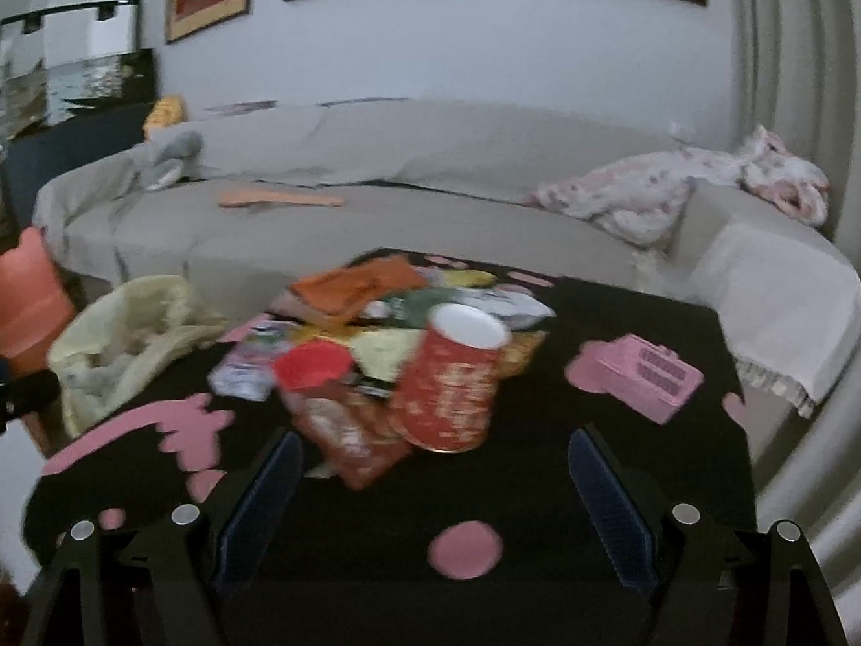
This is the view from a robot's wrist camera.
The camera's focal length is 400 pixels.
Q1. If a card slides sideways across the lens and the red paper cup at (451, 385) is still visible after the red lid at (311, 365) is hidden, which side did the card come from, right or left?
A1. left

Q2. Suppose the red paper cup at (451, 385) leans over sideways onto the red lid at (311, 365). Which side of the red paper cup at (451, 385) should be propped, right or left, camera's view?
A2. left

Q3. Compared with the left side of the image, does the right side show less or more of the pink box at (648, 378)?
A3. more

